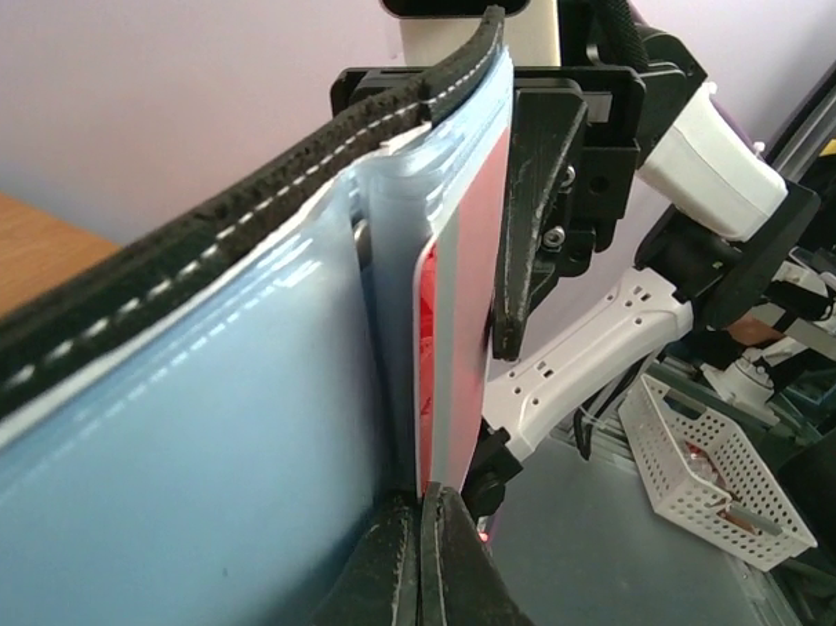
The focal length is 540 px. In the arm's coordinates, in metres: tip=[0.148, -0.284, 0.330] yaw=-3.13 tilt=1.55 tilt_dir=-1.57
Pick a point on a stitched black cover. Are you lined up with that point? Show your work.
Stitched black cover: pixel (29, 350)
Going straight down, the gripper lands: below the picture
Gap right in the picture ~ -0.049 m
Gap up in the picture ~ -0.032 m, ignoring height (the point only appears above the landing spot because of the viewpoint)
Picture right, in the arm's axes = (cos(yaw), sin(yaw)) = (cos(-3.13), sin(-3.13)) = (-1.000, -0.012)
Picture up, in the arm's axes = (-sin(yaw), cos(yaw)) = (0.012, -1.000)
Move = gap right * picture right + gap up * picture up = -0.049 * (-1.000, -0.012) + (-0.032) * (0.012, -1.000) = (0.049, 0.033) m
Goal = tip + move = (0.148, -0.284) + (0.049, 0.033) = (0.197, -0.251) m
Distance to move = sqrt(0.049**2 + 0.033**2) = 0.059 m
Lined up (within 0.02 m)? 0.059 >= 0.02, so no
